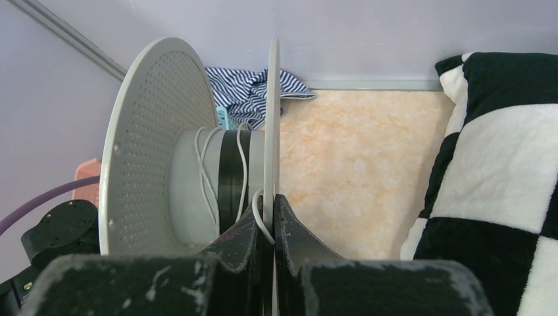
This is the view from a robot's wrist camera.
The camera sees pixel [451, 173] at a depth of 39.1 cm.
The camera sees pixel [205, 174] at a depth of 16.0 cm.
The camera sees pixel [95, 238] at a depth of 29.5 cm.
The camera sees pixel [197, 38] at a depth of 63.9 cm.
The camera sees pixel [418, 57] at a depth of 53.9 cm.
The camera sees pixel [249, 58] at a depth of 66.6 cm.
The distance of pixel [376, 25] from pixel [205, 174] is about 46.5 cm.
